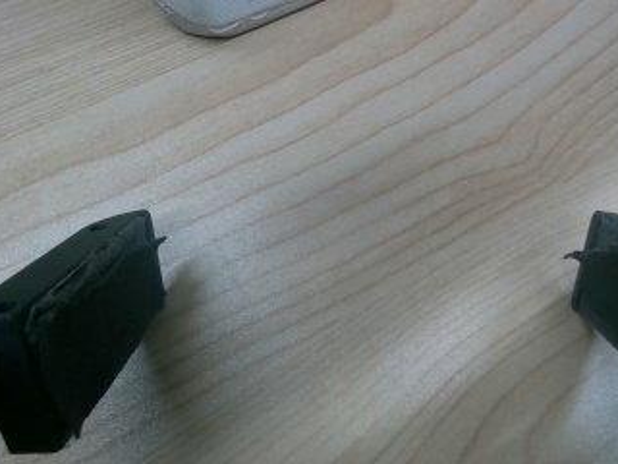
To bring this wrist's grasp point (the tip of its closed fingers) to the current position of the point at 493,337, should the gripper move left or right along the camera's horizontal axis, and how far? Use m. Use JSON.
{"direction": "right", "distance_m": 0.025}

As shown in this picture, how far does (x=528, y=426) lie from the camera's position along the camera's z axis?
87 mm

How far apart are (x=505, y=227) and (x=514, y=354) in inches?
1.24

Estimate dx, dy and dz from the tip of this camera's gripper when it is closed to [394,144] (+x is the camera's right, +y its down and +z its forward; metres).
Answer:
(0.006, -0.026, 0.003)

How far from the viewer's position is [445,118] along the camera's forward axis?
0.381ft

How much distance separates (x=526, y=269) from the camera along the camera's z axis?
0.325ft

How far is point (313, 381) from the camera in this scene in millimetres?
93

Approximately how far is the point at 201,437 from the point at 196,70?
99mm

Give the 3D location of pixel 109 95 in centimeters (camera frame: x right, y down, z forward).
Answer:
(-5.7, -3.9, 12.4)

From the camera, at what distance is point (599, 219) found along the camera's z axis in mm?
77

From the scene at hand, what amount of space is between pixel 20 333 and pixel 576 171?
0.408 feet

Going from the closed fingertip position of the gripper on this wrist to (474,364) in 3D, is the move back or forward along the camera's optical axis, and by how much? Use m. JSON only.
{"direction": "back", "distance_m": 0.019}

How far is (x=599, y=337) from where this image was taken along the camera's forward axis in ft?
0.303

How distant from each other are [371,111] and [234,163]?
0.041 m

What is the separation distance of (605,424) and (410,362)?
1.72 inches

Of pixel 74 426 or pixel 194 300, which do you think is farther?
pixel 194 300

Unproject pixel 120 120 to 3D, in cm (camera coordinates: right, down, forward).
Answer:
(-5.3, -3.1, 12.1)

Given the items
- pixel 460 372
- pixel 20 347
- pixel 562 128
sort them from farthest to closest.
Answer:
pixel 562 128 > pixel 460 372 > pixel 20 347

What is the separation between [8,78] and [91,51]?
24 millimetres

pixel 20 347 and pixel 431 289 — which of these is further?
pixel 431 289

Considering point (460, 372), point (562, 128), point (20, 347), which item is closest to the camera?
point (20, 347)

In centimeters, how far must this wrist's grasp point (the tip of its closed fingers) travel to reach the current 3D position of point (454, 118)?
4.2

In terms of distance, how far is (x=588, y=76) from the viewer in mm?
119

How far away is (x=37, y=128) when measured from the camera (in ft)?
0.398

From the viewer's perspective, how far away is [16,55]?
131 mm

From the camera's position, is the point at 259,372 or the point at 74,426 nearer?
the point at 74,426

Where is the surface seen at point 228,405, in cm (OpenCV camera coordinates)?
(-1.7, 3.8, 9.2)
